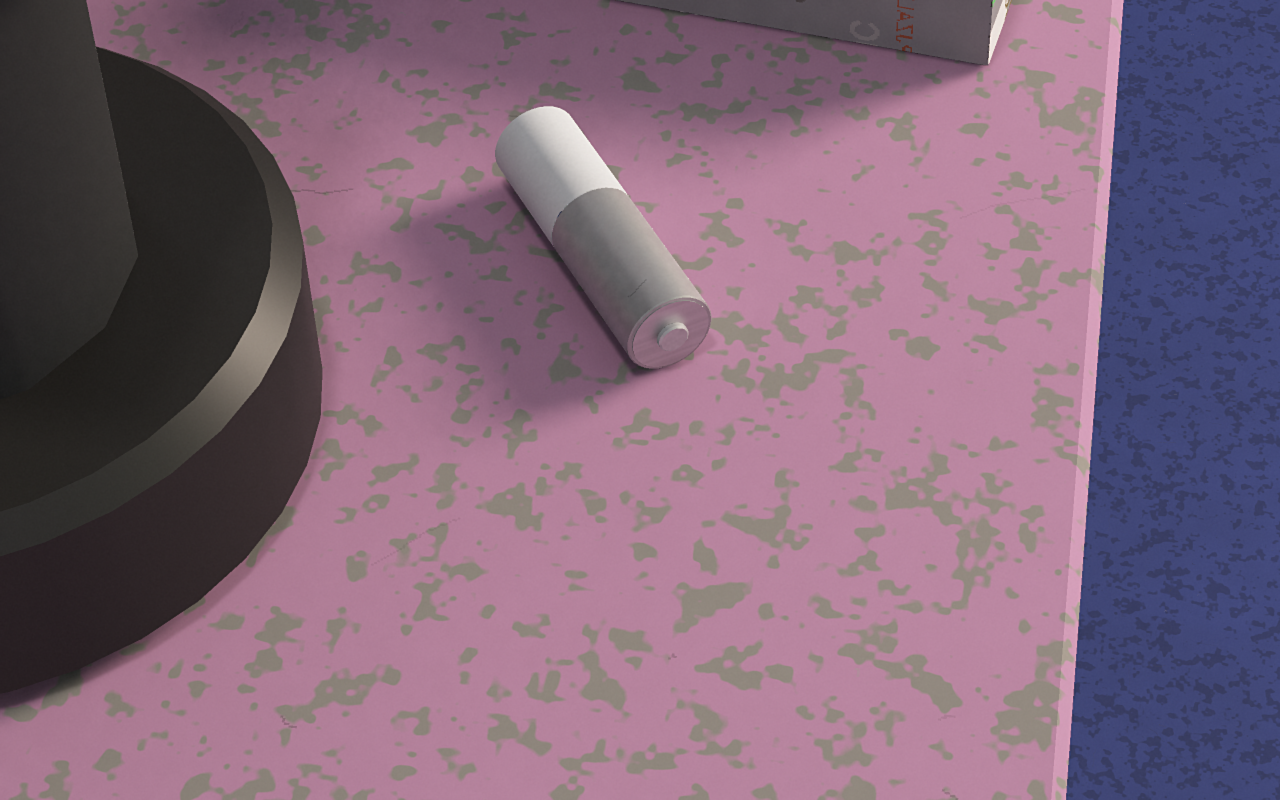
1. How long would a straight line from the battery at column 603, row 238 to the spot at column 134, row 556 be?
9 cm
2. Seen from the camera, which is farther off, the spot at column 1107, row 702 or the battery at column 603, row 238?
the spot at column 1107, row 702
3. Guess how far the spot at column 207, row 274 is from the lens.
43 cm
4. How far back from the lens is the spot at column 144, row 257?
43 cm
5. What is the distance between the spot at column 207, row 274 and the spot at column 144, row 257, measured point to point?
1 cm
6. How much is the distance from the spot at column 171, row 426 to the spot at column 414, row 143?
11 cm
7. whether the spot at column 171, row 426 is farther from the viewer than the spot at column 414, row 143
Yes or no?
no
